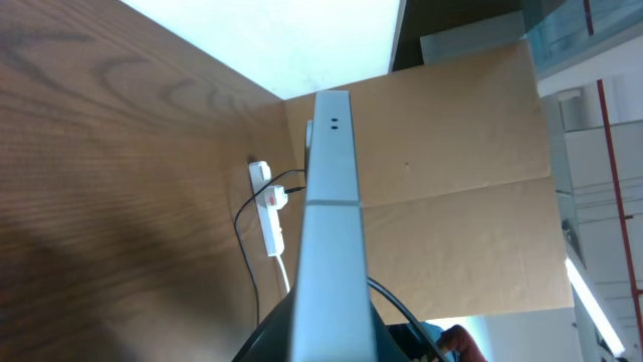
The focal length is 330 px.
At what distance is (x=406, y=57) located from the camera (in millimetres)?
1037

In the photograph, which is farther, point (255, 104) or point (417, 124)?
point (417, 124)

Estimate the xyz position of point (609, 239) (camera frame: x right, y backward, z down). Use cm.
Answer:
(254.7, -288.5, 52.0)

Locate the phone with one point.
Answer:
(328, 231)

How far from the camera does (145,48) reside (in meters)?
0.421

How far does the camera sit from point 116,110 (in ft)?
1.149

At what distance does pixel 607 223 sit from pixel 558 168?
2.043 feet

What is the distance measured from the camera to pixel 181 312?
396 millimetres

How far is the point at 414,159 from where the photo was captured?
3.433ft

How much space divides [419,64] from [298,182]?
54.7 centimetres

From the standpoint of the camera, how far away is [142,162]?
14.81 inches

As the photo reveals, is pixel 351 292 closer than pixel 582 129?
Yes

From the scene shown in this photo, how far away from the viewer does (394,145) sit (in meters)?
1.054

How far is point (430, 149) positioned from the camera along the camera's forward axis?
1032 mm

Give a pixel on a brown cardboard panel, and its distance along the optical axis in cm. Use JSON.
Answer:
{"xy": [453, 180], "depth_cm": 102.9}

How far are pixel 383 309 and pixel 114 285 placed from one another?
95.8cm

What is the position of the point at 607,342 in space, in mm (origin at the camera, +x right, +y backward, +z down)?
(2368, -2708, 1345)

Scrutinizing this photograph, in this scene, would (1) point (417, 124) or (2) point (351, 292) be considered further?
(1) point (417, 124)

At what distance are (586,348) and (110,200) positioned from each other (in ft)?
14.382
